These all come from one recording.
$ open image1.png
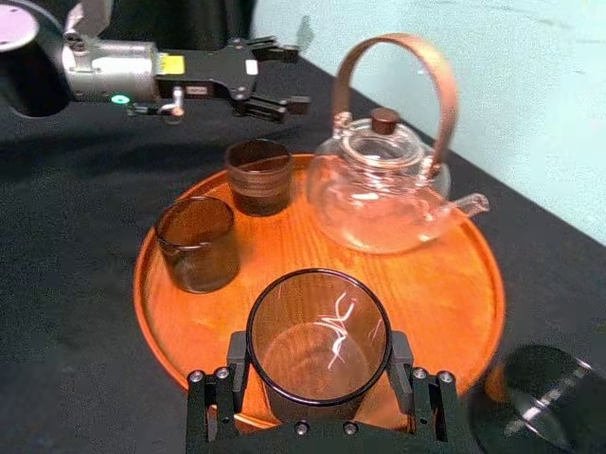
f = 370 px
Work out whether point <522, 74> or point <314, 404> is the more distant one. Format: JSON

{"answer": "point <522, 74>"}

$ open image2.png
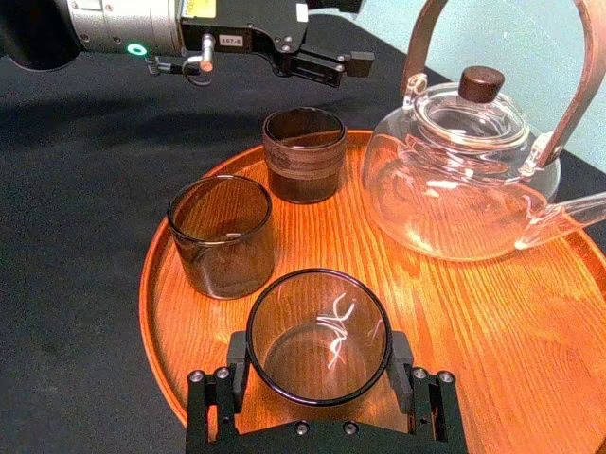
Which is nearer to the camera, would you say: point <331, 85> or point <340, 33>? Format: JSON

{"answer": "point <331, 85>"}

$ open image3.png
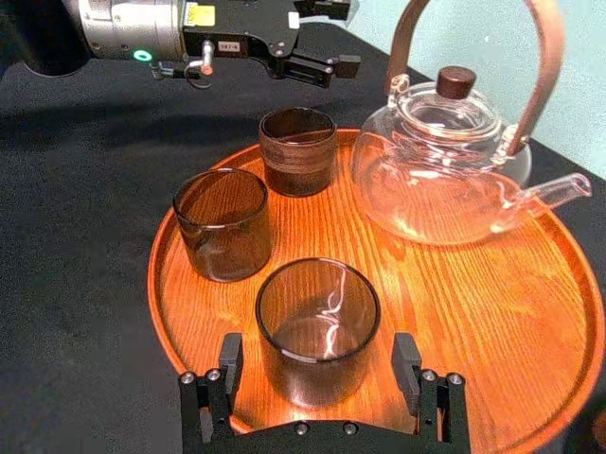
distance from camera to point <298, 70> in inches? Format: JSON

{"answer_in": 12.6}

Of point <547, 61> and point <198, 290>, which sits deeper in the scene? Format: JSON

{"answer": "point <198, 290>"}

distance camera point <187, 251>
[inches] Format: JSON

{"answer_in": 10.8}

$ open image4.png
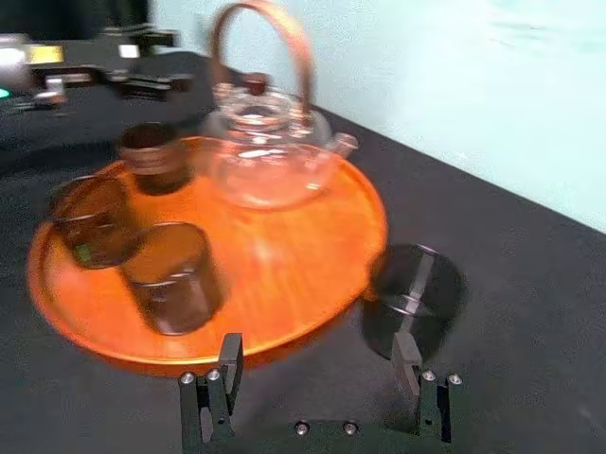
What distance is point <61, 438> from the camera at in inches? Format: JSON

{"answer_in": 9.1}

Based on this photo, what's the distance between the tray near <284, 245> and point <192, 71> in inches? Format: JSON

{"answer_in": 22.3}

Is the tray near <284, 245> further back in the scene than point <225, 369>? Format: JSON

{"answer": true}

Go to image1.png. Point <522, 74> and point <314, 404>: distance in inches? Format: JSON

{"answer_in": 17.2}

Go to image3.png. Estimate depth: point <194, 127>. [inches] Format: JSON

{"answer_in": 18.2}

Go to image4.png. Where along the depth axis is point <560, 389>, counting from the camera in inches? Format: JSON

{"answer_in": 9.9}

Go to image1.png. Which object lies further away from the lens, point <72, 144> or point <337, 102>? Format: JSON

{"answer": "point <72, 144>"}

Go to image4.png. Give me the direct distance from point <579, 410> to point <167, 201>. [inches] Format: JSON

{"answer_in": 15.9}

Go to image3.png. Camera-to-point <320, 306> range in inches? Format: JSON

{"answer_in": 9.9}

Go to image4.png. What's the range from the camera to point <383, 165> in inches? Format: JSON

{"answer_in": 18.6}

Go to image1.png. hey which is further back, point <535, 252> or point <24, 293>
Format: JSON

{"answer": "point <535, 252>"}

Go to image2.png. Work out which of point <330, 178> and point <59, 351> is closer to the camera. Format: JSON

{"answer": "point <59, 351>"}

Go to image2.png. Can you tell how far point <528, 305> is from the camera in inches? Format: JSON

{"answer_in": 10.1}

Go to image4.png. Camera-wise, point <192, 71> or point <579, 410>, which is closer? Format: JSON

{"answer": "point <579, 410>"}

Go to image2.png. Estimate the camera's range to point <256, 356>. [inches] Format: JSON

{"answer_in": 6.6}

